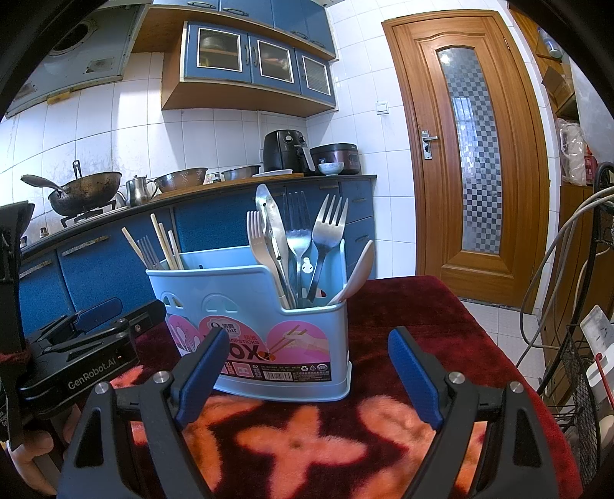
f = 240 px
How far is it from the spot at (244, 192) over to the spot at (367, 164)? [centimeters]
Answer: around 100.5 centimeters
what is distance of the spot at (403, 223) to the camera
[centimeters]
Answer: around 142.1 centimeters
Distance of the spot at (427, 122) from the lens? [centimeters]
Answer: around 106.6 centimeters
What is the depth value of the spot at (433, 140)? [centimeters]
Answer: around 108.9 centimeters
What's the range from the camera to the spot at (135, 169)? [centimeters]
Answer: around 83.0 centimeters
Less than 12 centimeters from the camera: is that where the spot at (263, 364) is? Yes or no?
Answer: no
